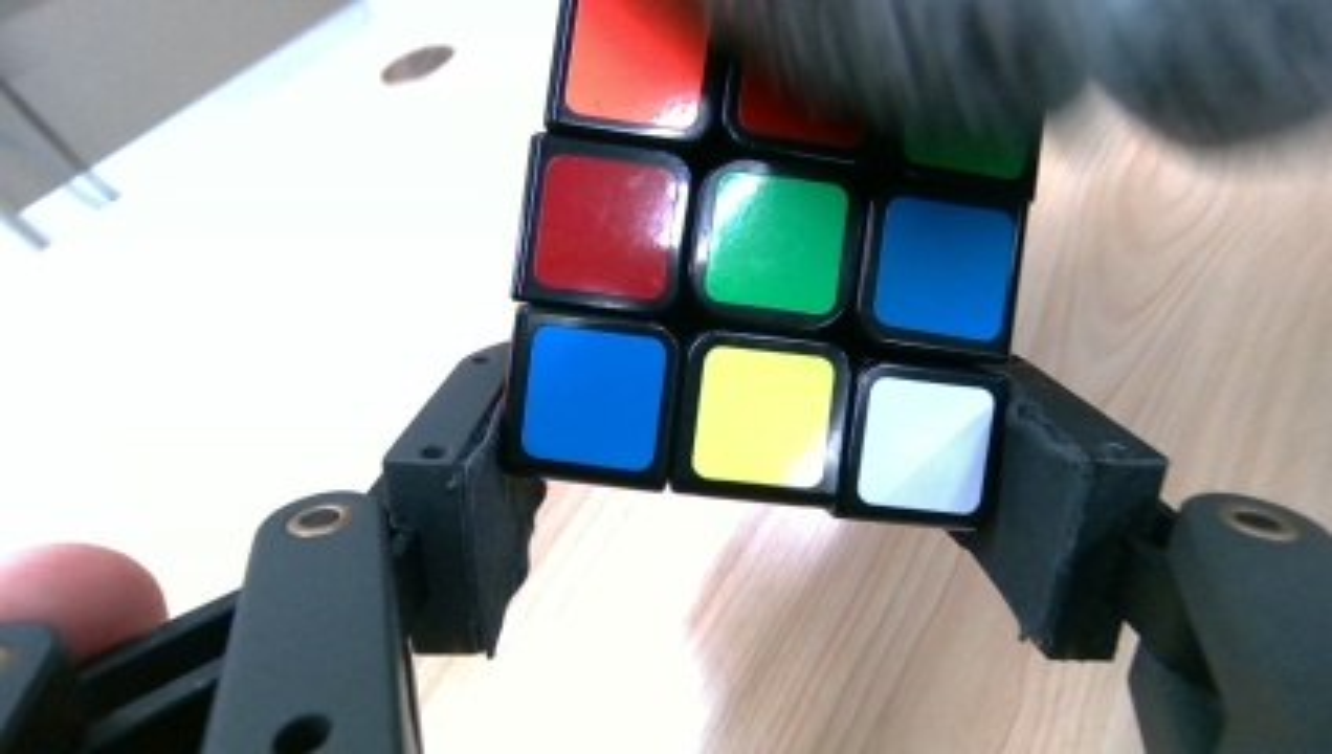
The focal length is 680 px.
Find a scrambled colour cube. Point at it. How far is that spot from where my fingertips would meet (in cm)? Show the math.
Where the fingertips would meet: pixel (723, 422), depth ≈ 11.4 cm
Scrambled colour cube: pixel (777, 249), depth ≈ 8.2 cm
Ahead = object depth - fingertip depth = 8.2 - 11.4 = -3.2 cm
Right of the fingertips ≈ 0.4 cm
Down from the fingertips ≈ -2.3 cm
Total distance = sqrt(ahead^2 + right^2 + down^2) = sqrt((-3.2)^2 + 0.4^2 + (-2.3)^2) = 4.0 cm
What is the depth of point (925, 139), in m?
0.079
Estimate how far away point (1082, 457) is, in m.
0.072
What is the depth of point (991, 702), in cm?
14.1
